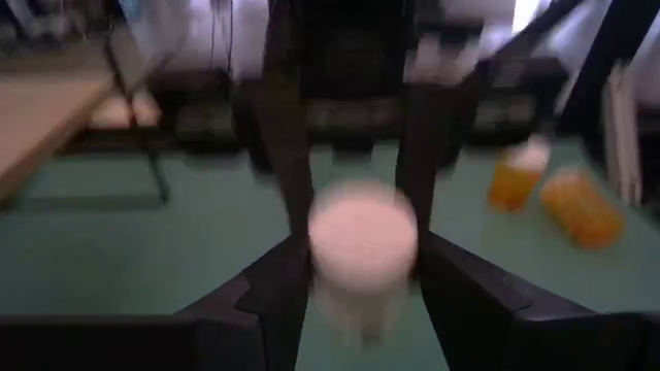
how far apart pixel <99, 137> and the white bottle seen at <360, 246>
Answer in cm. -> 51 cm
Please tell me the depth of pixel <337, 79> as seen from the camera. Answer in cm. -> 15 cm
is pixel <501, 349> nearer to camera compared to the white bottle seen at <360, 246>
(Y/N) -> Y
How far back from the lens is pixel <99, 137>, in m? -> 0.47 m
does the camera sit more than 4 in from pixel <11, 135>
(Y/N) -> Y
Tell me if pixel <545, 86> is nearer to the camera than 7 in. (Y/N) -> Y
